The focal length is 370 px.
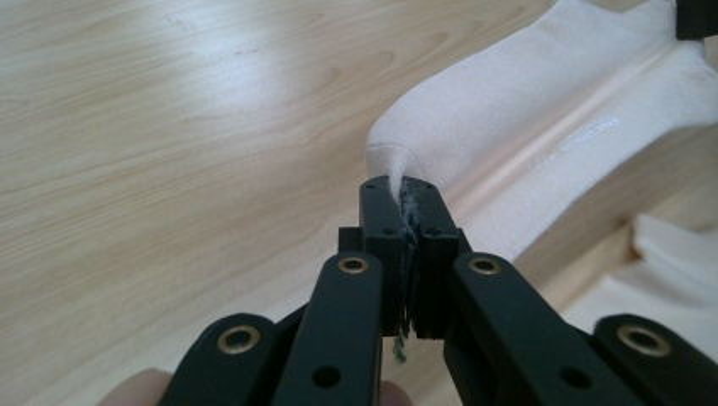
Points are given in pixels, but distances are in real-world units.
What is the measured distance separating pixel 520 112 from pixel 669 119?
0.070 meters

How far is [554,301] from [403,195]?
10.2 centimetres

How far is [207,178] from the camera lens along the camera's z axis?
182 millimetres

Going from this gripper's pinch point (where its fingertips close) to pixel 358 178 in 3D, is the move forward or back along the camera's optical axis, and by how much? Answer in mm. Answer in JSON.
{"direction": "forward", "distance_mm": 75}

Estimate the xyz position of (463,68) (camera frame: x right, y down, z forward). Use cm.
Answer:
(3.7, -4.8, 12.9)

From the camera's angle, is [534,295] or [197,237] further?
[197,237]

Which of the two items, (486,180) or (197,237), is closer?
(486,180)

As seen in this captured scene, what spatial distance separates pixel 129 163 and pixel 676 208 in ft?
0.935

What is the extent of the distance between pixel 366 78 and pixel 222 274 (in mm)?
148

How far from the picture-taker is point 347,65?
0.240 metres

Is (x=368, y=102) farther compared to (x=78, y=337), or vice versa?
(x=368, y=102)

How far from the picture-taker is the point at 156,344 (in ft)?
0.452

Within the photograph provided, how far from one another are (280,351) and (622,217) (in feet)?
0.641

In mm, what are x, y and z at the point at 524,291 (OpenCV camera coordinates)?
(30, 16, 66)

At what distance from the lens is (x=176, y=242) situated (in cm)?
16.2

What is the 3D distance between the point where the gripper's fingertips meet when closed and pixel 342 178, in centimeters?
7.9

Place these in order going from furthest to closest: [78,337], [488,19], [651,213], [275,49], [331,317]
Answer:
1. [488,19]
2. [275,49]
3. [651,213]
4. [78,337]
5. [331,317]

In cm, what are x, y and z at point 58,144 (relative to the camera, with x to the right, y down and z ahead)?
(-15.4, -3.0, 18.7)

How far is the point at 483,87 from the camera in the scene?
122 millimetres

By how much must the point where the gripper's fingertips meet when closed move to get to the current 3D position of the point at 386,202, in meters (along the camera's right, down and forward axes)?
(-0.002, -0.008, -0.017)

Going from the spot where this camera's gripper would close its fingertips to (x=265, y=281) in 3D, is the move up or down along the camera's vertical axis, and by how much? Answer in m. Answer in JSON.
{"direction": "down", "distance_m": 0.026}

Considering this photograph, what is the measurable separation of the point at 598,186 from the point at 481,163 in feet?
0.384

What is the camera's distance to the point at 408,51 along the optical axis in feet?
0.831

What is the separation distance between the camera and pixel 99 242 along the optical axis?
0.521 feet

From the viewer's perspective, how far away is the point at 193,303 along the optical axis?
147 mm

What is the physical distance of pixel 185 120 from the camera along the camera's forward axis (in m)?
0.202

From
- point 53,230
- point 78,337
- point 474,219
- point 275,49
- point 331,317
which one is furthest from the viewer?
point 275,49
